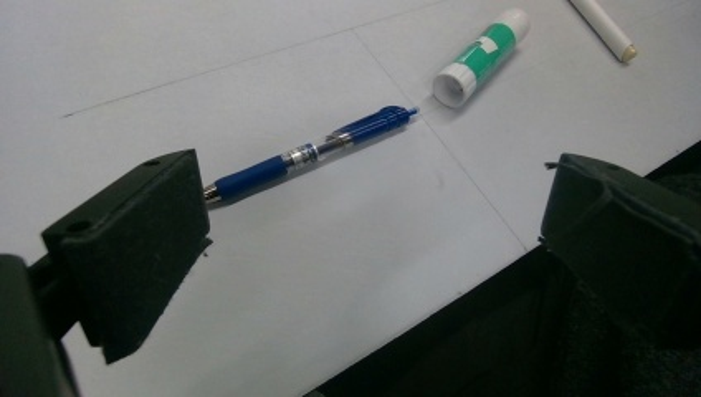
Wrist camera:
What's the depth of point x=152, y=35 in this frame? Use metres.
0.244
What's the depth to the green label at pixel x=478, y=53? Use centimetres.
23.7
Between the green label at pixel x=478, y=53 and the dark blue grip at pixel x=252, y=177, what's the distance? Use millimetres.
167
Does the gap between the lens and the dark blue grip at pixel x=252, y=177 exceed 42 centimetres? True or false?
false
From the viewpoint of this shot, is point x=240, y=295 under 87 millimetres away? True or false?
false
